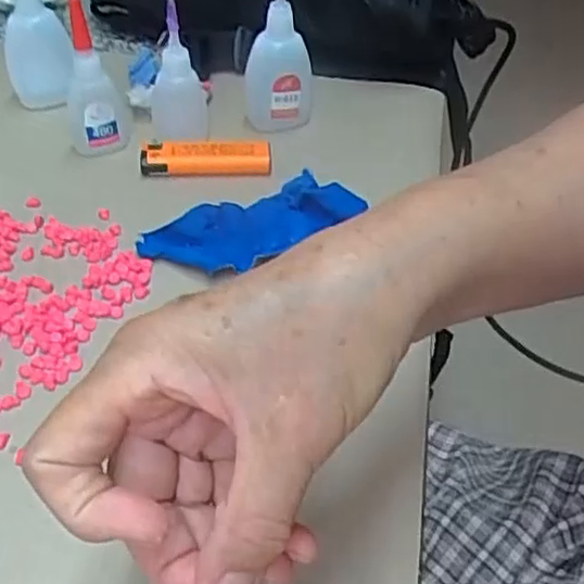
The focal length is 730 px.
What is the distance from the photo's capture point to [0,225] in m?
0.41

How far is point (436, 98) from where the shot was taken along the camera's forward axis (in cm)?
55.6

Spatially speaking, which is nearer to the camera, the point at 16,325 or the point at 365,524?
the point at 365,524

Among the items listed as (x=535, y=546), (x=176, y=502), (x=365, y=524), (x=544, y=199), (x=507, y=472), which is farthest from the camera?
(x=507, y=472)

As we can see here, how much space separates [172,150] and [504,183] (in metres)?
0.26

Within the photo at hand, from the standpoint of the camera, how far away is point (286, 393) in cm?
19.4

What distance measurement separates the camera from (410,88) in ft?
1.80

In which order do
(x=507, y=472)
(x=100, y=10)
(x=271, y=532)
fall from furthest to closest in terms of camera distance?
(x=100, y=10) → (x=507, y=472) → (x=271, y=532)

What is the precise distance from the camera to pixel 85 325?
0.36 metres

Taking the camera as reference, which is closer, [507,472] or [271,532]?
[271,532]

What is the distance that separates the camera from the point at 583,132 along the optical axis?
292 mm

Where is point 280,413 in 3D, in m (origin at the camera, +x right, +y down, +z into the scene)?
(-0.003, 0.032, 0.194)

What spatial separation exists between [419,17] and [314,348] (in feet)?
1.35

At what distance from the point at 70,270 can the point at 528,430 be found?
14.32 inches

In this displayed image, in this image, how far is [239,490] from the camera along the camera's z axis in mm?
195

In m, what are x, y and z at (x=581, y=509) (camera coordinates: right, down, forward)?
(0.159, 0.120, 0.399)

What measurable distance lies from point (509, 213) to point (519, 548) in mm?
232

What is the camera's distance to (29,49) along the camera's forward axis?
491 mm

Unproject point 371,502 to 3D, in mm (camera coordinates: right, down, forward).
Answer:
(32, 83, 287)

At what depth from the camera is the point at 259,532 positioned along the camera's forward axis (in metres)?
0.19

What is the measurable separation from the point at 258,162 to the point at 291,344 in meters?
0.28

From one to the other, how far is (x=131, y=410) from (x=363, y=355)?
0.212 feet

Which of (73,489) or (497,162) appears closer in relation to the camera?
(73,489)
